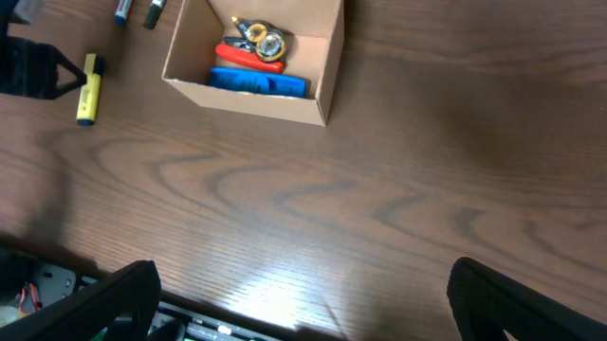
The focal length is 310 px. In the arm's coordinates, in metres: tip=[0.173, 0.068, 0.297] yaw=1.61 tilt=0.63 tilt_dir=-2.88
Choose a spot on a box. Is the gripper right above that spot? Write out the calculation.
Box: pixel (306, 18)
Where the gripper would land: (340, 239)
Gap right in the picture: about -0.038 m
Gap up in the picture: about 0.289 m
Picture right, in the arm's axes = (cos(yaw), sin(yaw)) = (cos(1.61), sin(1.61)) = (-0.039, 0.999)
Picture up, in the arm's axes = (-sin(yaw), cos(yaw)) = (-0.999, -0.039)
Move = gap right * picture right + gap up * picture up = -0.038 * (-0.039, 0.999) + 0.289 * (-0.999, -0.039) = (-0.287, -0.049) m
New position = tip + move = (0.173, 0.068) + (-0.287, -0.049) = (-0.114, 0.019) m
Distance to move = sqrt((-0.287)^2 + (-0.049)^2) = 0.291 m
Lined up (within 0.02 m)? 0.291 >= 0.02, so no
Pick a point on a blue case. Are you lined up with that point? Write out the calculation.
Blue case: pixel (237, 80)
Where the gripper would land: (340, 239)
Gap right in the picture: about -0.135 m
Gap up in the picture: about 0.212 m
Picture right, in the arm's axes = (cos(yaw), sin(yaw)) = (cos(1.61), sin(1.61)) = (-0.039, 0.999)
Picture up, in the arm's axes = (-sin(yaw), cos(yaw)) = (-0.999, -0.039)
Move = gap right * picture right + gap up * picture up = -0.135 * (-0.039, 0.999) + 0.212 * (-0.999, -0.039) = (-0.207, -0.143) m
New position = tip + move = (0.173, 0.068) + (-0.207, -0.143) = (-0.034, -0.075) m
Distance to move = sqrt((-0.207)^2 + (-0.143)^2) = 0.252 m
Lined up (within 0.02 m)? 0.252 >= 0.02, so no
